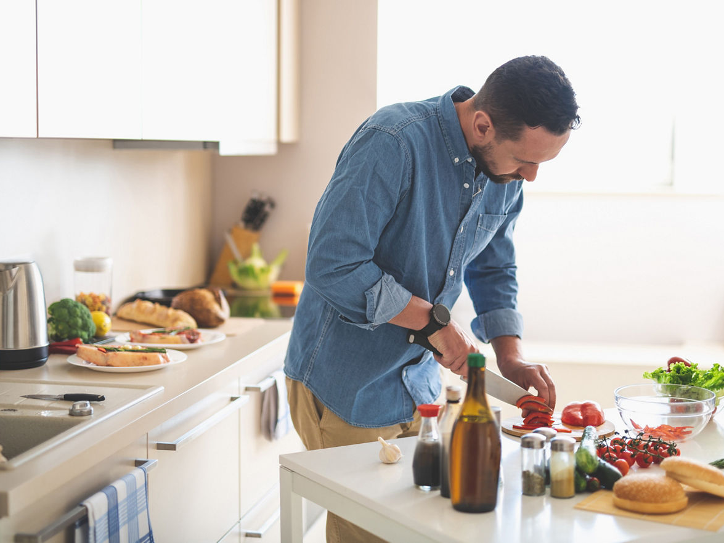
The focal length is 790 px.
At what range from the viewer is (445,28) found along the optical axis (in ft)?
12.7

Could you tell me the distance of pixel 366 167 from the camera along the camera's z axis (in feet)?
5.36

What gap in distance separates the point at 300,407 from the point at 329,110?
2.18m

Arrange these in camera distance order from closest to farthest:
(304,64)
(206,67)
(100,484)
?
(100,484), (206,67), (304,64)

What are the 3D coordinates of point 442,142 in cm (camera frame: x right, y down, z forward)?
(18, -29, 177)

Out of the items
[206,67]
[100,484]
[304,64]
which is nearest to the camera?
[100,484]

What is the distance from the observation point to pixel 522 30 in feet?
12.6

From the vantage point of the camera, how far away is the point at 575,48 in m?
3.84

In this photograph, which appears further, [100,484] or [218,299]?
[218,299]

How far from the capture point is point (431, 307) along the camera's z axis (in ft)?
5.44

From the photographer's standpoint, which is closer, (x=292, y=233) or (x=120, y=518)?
(x=120, y=518)

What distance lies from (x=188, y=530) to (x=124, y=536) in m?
0.47

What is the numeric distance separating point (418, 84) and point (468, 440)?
2948mm

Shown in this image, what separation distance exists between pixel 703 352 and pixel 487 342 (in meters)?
1.92

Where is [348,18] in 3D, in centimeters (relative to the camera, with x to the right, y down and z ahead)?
(-6, -119, 371)

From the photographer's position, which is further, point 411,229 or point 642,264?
point 642,264

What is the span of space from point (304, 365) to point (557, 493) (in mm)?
756

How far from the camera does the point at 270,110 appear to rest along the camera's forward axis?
3383mm

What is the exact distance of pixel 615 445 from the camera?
148 centimetres

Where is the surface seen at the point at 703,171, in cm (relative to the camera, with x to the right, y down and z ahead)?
(162, -47, 378)

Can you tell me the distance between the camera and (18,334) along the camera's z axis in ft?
6.31

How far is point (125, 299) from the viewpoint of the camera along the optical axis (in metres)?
2.89

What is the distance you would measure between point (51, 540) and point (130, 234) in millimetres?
1706
